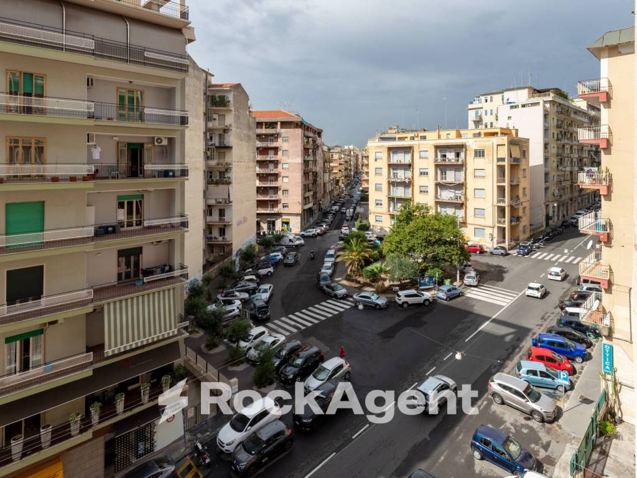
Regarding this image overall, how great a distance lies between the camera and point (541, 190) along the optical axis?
63.2m

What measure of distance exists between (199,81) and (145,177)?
25.8 m

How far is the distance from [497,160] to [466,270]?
18.2 metres

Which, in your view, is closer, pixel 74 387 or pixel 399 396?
pixel 74 387

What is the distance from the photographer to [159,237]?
18.1 m

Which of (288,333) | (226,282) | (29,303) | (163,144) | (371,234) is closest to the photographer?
(29,303)

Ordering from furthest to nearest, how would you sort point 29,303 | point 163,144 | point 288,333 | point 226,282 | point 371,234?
point 371,234
point 226,282
point 288,333
point 163,144
point 29,303

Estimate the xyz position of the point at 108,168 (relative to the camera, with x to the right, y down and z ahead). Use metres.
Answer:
(-9.62, -3.21, 17.30)

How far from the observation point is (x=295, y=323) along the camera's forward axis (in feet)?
102

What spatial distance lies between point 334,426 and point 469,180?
1784 inches

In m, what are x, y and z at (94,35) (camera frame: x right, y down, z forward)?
(-9.62, -8.74, 16.25)

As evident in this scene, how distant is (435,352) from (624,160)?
14.9 meters

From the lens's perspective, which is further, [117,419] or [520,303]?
[520,303]

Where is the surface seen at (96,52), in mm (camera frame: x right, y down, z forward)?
(-9507, -7987, 16188)

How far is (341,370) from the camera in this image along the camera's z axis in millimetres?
21500

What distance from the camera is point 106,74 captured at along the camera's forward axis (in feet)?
54.9

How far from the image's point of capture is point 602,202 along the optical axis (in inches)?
771

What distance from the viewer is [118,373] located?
1628cm

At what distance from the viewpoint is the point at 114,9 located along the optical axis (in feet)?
54.4

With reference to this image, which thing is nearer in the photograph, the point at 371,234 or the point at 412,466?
the point at 412,466

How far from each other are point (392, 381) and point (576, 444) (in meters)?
8.72

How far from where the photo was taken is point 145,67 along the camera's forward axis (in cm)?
1714

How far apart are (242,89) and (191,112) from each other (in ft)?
44.4
